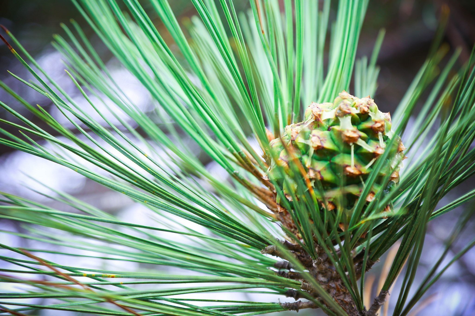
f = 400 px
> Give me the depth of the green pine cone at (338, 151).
About 19.7 centimeters.
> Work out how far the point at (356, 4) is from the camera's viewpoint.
About 23.1 centimeters.
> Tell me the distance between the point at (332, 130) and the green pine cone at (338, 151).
About 1.2 centimeters.
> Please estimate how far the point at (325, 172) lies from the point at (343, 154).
About 1.2 centimeters.
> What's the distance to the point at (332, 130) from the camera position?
About 20.1 centimeters.
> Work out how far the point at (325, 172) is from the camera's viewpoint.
About 19.9 centimeters.
